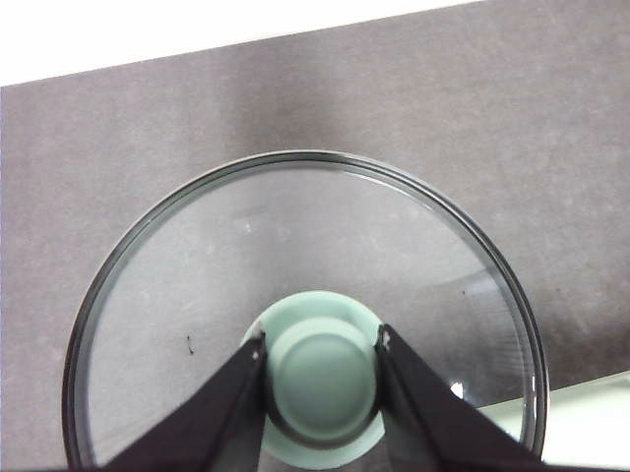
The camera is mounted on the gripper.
[request] what is distance of the surface at (x=394, y=90) to the camera
[reply] 0.438m
[request] Camera distance of the surface at (x=114, y=171)?
[reply] 0.407m
[request] Calculate the distance from the surface at (x=433, y=64) to the surface at (x=150, y=153).
[reply] 0.288m
[request] Report the depth value at the surface at (x=444, y=85).
[reply] 0.440m
[request] Estimate the distance from the camera to the surface at (x=150, y=153).
[reply] 0.413m
[request] Compute the depth of the surface at (x=615, y=200) in camera coordinates.
[reply] 0.406m
[request] Less than 0.2m between the lens and the surface at (x=323, y=142)? Write 1 for yes and 0 for no.
[reply] 0
[request] How far away does the surface at (x=433, y=64) sit from the point where this was shot?
[reply] 0.448m
